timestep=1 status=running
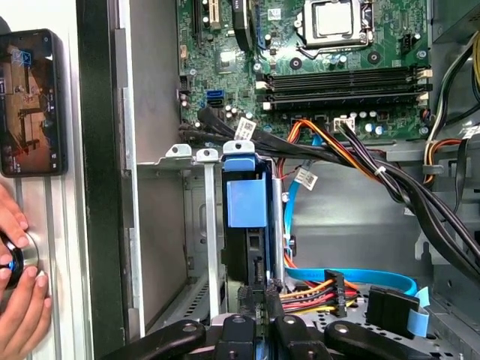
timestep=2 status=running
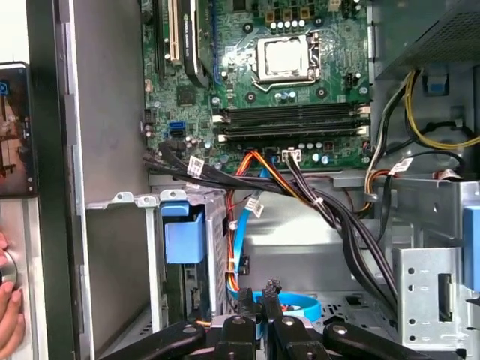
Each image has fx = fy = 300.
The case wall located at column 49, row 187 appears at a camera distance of 18.1 centimetres.
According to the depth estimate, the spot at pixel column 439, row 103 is 31.1 centimetres from the camera.
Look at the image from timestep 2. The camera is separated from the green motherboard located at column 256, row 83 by 31.9 centimetres.
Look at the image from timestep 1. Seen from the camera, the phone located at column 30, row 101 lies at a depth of 33.8 centimetres.
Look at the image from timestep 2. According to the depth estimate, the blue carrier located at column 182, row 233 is 19.1 centimetres from the camera.
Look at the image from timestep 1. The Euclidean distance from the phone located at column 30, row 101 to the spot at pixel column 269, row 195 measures 32.3 centimetres.
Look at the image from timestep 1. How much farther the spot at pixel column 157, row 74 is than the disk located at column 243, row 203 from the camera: 9.2 centimetres.
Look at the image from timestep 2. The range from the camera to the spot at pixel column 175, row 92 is 33.1 centimetres.
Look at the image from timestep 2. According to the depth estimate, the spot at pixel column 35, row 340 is 38.0 centimetres from the camera.
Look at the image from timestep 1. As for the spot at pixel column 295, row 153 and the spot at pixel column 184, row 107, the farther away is the spot at pixel column 184, row 107.
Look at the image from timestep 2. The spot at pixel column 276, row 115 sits 31.3 centimetres from the camera.
